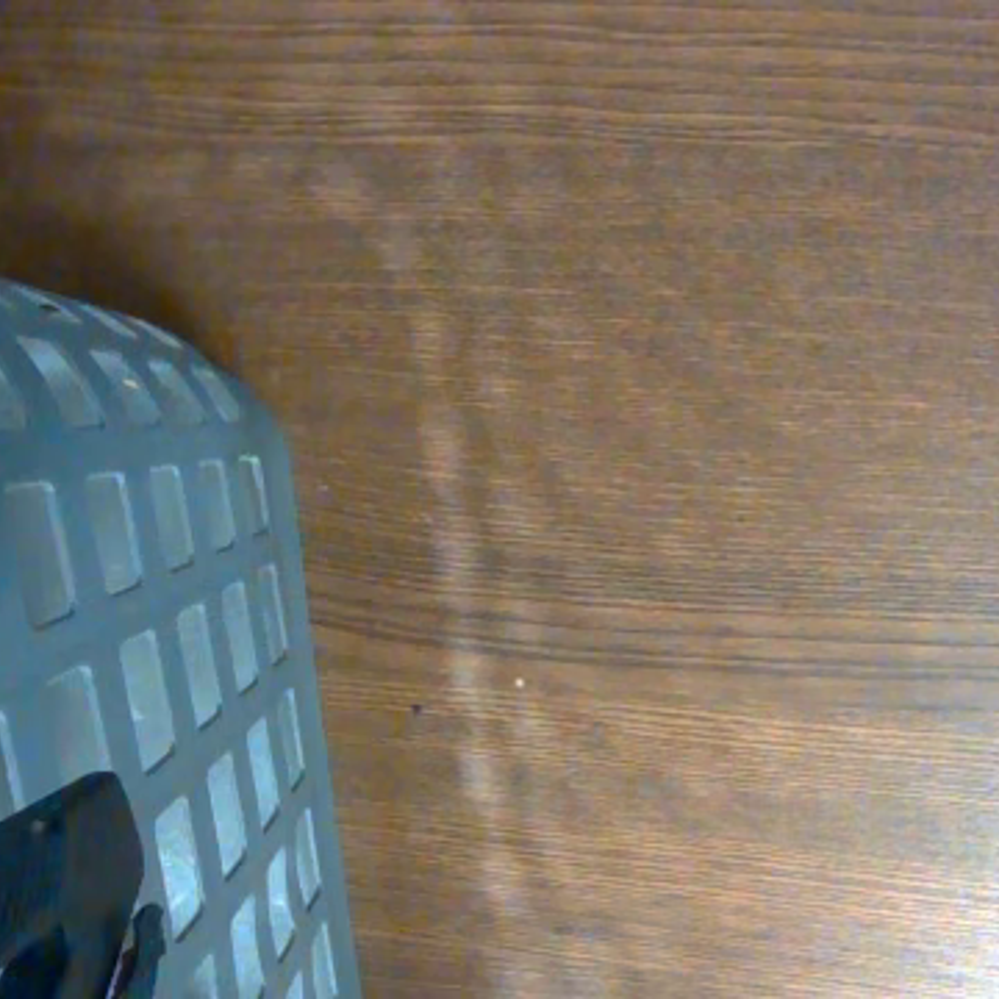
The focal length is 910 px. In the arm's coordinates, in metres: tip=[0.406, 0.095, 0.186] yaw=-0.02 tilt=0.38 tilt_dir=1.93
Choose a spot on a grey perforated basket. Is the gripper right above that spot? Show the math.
Grey perforated basket: pixel (4, 570)
Spot straight below the gripper: (680, 544)
Error right in the image: about -0.106 m
Error up in the image: about 0.015 m (measured parallel to the ground, though from here the point appears below the landing spot)
Image right, in the arm's axes = (cos(yaw), sin(yaw)) = (cos(-0.02), sin(-0.02)) = (1.000, -0.020)
Image up, in the arm's axes = (-sin(yaw), cos(yaw)) = (0.020, 1.000)
Move = error right * image right + error up * image up = -0.106 * (1.000, -0.020) + 0.015 * (0.020, 1.000) = (-0.106, 0.017) m
Target = tip + move = (0.406, 0.095) + (-0.106, 0.017) = (0.300, 0.112) m
Distance to move = sqrt((-0.106)^2 + 0.017^2) = 0.107 m
Lined up (within 0.02 m)? 0.107 >= 0.02, so no
